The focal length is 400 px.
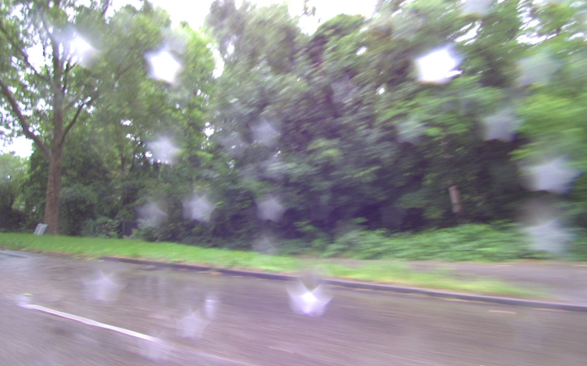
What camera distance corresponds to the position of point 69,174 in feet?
98.3

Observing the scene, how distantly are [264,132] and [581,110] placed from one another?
946cm

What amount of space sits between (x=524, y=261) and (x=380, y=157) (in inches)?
240

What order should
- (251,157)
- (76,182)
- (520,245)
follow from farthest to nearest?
1. (76,182)
2. (251,157)
3. (520,245)

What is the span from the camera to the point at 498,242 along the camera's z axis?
1069 cm

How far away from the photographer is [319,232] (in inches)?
574

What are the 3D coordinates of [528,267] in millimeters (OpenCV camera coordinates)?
(4645, 1639, 8087)

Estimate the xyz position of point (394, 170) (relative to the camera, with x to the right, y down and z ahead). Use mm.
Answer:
(4183, -478, 16691)

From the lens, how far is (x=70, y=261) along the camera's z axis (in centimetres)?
1013

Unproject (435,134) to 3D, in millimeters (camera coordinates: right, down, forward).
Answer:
(4674, -1534, 13413)

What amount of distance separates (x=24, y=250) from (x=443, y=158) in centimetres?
1442

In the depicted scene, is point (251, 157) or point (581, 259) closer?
point (581, 259)

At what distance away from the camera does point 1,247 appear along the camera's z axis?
46.2ft

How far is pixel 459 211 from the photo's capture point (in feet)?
60.4

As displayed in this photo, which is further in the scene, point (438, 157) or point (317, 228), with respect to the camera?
point (317, 228)

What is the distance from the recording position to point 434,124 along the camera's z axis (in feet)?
38.1

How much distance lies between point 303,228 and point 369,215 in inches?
103

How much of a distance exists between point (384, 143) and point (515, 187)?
4.96m

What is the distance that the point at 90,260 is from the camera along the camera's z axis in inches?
427

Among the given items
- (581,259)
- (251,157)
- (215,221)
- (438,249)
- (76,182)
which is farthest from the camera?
(76,182)

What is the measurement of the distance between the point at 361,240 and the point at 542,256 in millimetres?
4615

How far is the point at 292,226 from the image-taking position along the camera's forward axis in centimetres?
1647

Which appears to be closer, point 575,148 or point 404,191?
point 575,148
